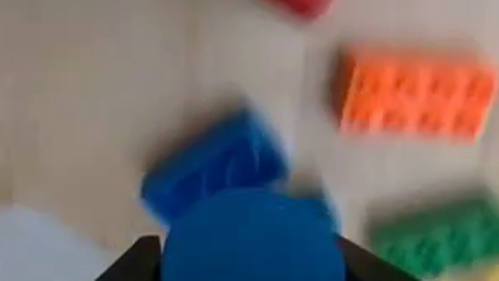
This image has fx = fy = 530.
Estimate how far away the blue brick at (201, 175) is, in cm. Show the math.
True size ~ 6.4 cm
Edges: (146, 203), (272, 140)
Size in the image = sqrt((272 - 146)**2 + (203 - 140)**2) = 141 px
Distance = focal length * true size / size in the image = 530 * 6.4 / 141 = 24.1 cm
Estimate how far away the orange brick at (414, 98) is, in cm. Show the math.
True size ~ 3.4 cm
Edges: (412, 133), (418, 55)
Size in the image = sqrt((418 - 412)**2 + (133 - 55)**2) = 78 px
Distance = focal length * true size / size in the image = 530 * 3.4 / 78 = 23.1 cm
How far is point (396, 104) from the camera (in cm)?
22.7
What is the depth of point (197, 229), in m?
0.08
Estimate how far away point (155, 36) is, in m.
0.23
